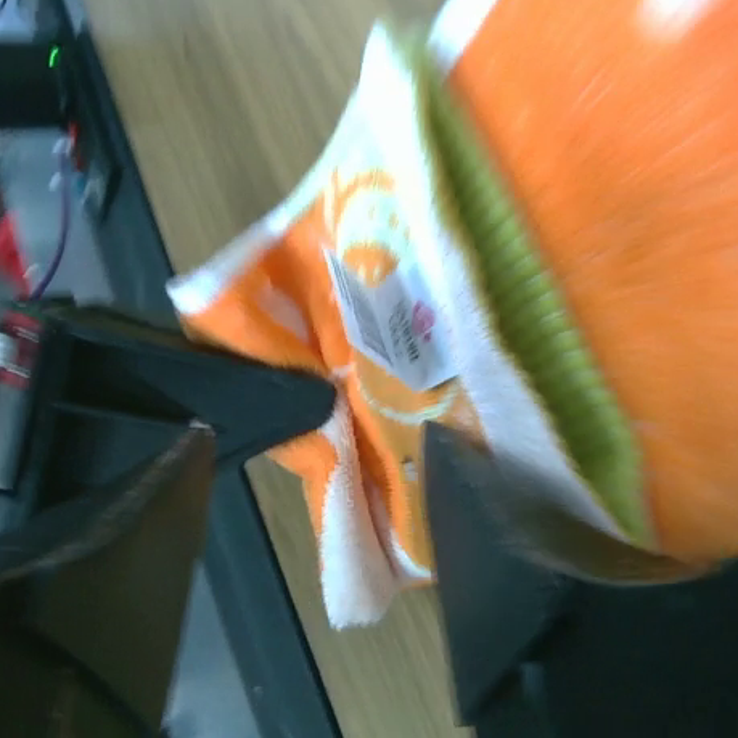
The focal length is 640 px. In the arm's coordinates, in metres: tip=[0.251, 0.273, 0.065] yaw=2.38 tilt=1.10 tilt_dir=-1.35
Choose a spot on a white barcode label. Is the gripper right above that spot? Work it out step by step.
White barcode label: pixel (389, 319)
Where the gripper would land: (398, 414)
Gap right in the image ≈ -0.003 m
Gap up in the image ≈ 0.025 m
Image right, in the arm's axes = (cos(yaw), sin(yaw)) = (cos(2.38), sin(2.38)) = (-0.724, 0.690)
Image up, in the arm's axes = (-sin(yaw), cos(yaw)) = (-0.690, -0.724)
Move = gap right × image right + gap up × image up = -0.003 × (-0.724, 0.690) + 0.025 × (-0.690, -0.724) = (-0.015, -0.020) m
Target = tip + move = (0.251, 0.273) + (-0.015, -0.020) = (0.236, 0.253) m
Distance to move = √((-0.015)² + (-0.020)²) = 0.025 m
Lined up (within 0.02 m)? 0.025 ≥ 0.02, so no
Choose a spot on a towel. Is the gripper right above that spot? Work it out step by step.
Towel: pixel (561, 243)
Where the gripper would land: (398, 414)
Gap right in the image ≈ 0.037 m
Gap up in the image ≈ 0.048 m
Image right, in the arm's axes = (cos(yaw), sin(yaw)) = (cos(2.38), sin(2.38)) = (-0.724, 0.690)
Image up, in the arm's axes = (-sin(yaw), cos(yaw)) = (-0.690, -0.724)
Move = gap right × image right + gap up × image up = 0.037 × (-0.724, 0.690) + 0.048 × (-0.690, -0.724) = (-0.060, -0.009) m
Target = tip + move = (0.251, 0.273) + (-0.060, -0.009) = (0.191, 0.264) m
Distance to move = √((-0.060)² + (-0.009)²) = 0.061 m
Lined up (within 0.02 m)? 0.061 ≥ 0.02, so no
